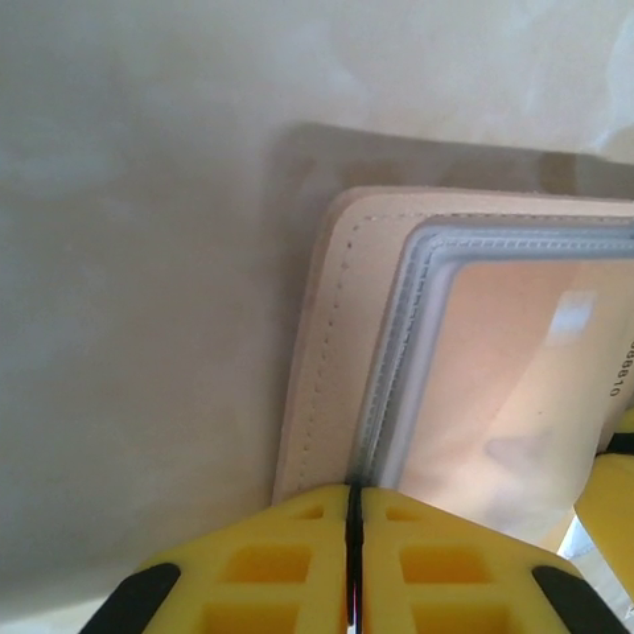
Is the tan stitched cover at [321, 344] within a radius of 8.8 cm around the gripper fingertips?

yes

